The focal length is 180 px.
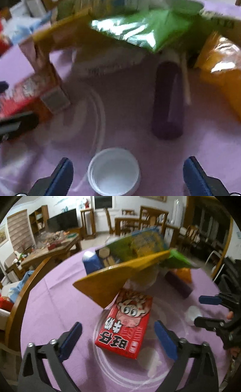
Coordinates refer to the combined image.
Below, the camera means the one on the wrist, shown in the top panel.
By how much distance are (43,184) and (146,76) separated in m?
0.127

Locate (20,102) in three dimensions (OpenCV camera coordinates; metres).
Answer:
(-0.095, 0.003, 0.160)

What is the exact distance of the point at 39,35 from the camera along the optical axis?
14.6cm

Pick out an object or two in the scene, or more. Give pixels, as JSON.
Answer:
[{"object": "orange bag", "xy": [229, 73]}, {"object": "green wrapper", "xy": [146, 30]}, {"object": "purple bottle", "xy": [168, 101]}, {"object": "white cap", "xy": [114, 177]}]

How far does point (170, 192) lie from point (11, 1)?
11.940 feet

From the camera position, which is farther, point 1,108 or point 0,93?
point 0,93

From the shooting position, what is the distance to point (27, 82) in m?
0.180

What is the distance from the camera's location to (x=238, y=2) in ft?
5.152

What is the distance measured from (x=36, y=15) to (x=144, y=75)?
3.214 m

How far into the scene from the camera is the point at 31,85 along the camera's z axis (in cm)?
17.3

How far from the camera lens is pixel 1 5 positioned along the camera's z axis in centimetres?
246.1

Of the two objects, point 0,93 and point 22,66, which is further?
point 22,66

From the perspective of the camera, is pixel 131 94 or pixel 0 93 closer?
pixel 131 94

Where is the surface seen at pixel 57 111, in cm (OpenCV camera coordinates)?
(-6.0, 1.2, 16.9)

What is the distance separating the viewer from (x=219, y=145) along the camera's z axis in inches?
4.29

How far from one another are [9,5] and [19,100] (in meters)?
3.480

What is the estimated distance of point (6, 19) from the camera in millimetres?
2146

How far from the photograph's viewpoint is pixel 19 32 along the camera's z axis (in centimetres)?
102.3
